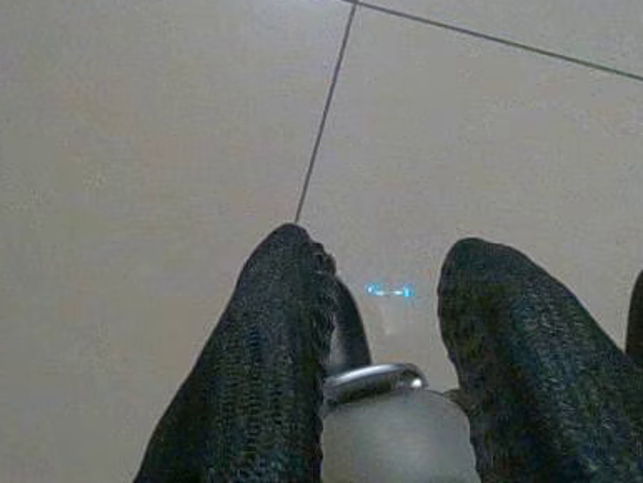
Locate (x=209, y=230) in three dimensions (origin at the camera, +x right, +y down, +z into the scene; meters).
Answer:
(-0.101, -0.010, 0.614)

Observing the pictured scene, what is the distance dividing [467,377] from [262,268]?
0.099ft

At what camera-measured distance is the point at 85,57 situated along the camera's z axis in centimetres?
61.6

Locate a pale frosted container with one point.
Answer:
(382, 475)

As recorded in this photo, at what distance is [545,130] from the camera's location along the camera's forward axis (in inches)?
24.34

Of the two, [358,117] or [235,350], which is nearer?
[235,350]

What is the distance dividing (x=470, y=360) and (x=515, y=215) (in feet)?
1.836

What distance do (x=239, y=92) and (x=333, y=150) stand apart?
0.102 m

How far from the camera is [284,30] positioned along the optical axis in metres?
0.616

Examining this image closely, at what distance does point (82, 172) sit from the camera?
2.020ft

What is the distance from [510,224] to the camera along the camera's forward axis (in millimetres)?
616

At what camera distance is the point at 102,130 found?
2.024 feet

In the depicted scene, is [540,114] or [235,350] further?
[540,114]

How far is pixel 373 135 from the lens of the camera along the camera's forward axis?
2.020 feet

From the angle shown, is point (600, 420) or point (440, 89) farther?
point (440, 89)

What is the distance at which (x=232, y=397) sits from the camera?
0.067m

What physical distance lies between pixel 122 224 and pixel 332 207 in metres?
0.191

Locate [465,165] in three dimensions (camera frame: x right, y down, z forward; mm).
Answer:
(132, -69, 616)
